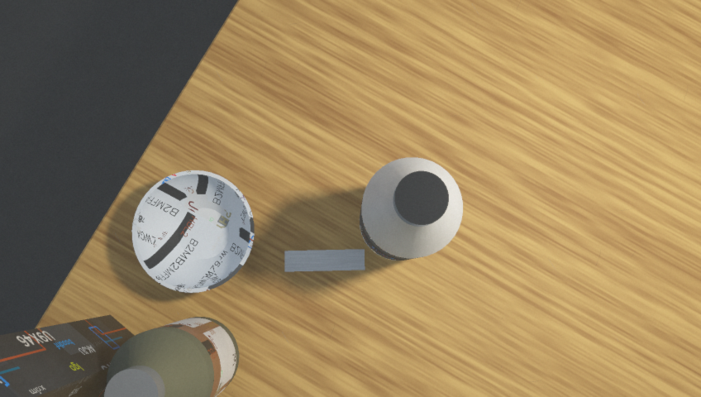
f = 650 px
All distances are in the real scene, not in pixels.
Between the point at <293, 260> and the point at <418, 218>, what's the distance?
19.1 cm
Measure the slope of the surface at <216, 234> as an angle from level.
0 degrees
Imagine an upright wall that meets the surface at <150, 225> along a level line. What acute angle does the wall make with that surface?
32 degrees
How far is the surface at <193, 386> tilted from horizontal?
59 degrees
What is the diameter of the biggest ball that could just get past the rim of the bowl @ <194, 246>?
8.7 cm
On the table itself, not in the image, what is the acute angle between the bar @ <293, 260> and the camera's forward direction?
89 degrees
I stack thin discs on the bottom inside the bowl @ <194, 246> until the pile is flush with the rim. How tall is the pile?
3.5 cm
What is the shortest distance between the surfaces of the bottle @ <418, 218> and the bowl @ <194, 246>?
8.0 cm
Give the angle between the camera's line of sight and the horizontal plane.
84 degrees
